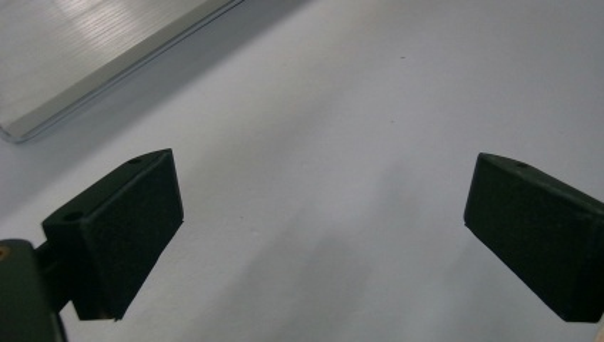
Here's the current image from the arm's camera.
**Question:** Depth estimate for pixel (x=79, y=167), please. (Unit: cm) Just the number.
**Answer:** 17.1

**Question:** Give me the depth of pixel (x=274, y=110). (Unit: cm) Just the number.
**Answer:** 18.0

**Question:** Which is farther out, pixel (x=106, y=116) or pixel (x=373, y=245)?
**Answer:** pixel (x=106, y=116)

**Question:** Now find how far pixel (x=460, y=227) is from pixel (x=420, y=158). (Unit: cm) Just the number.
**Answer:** 3.8

